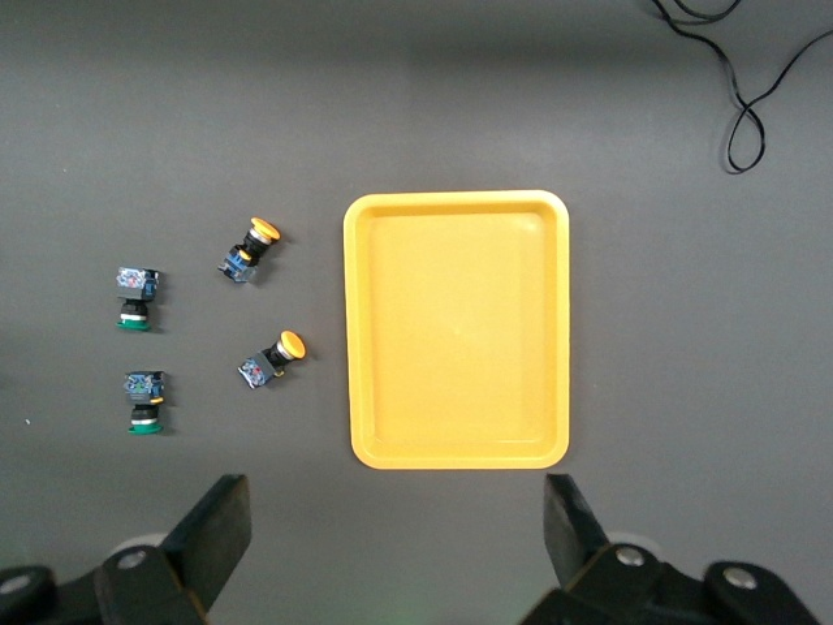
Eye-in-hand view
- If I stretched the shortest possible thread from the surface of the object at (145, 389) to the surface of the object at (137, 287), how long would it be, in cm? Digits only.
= 5.0
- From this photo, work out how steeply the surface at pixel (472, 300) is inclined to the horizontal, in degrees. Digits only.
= 0
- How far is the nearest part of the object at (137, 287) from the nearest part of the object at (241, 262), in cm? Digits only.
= 9.2
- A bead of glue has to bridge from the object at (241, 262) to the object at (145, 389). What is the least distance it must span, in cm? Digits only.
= 16.2
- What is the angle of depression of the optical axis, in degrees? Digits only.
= 84
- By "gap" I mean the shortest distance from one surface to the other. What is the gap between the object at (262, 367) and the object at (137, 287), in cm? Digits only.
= 13.3
